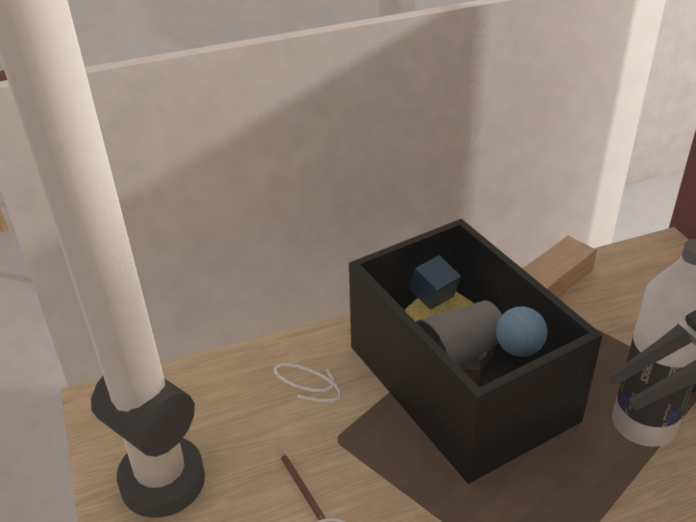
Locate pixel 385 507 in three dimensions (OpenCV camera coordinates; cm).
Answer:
(4.8, 31.7, 107.1)

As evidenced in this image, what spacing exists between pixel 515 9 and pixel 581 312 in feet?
1.639

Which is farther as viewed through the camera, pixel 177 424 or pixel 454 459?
pixel 454 459

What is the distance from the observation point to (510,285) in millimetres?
1189

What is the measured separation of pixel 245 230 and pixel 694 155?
77.8cm

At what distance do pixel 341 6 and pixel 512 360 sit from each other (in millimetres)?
3716

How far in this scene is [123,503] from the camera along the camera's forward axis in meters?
1.084

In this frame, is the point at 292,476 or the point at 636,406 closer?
the point at 636,406

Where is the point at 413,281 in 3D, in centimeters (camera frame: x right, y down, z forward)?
(9.6, 3.0, 121.9)

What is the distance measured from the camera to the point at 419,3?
4.611 metres

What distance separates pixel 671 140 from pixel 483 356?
222.6 cm

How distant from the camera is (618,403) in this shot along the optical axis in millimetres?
1141

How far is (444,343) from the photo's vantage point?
3.574 ft

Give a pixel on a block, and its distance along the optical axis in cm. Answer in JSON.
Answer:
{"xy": [434, 282], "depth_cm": 118.8}

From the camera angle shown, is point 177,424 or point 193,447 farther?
point 193,447

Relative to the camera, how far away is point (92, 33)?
439.8cm

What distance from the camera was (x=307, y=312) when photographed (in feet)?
5.141

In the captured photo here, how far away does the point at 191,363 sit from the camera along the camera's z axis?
4.194ft
